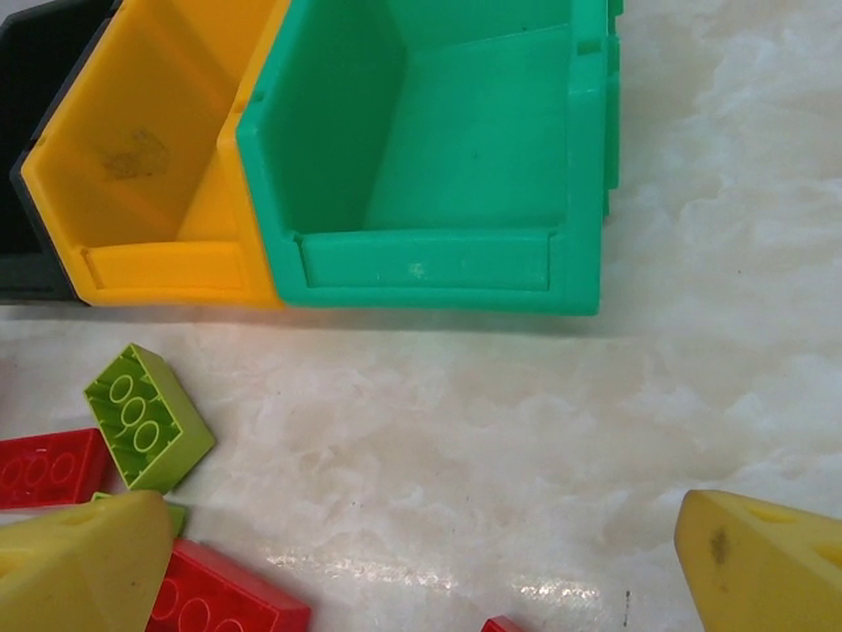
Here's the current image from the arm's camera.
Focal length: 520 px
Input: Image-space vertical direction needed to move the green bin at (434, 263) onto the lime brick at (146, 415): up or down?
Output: down
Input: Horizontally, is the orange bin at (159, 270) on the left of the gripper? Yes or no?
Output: yes
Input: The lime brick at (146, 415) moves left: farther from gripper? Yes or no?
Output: yes
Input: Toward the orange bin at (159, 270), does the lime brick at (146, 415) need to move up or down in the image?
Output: up
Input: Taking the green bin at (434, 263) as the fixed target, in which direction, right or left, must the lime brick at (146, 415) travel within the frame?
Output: right
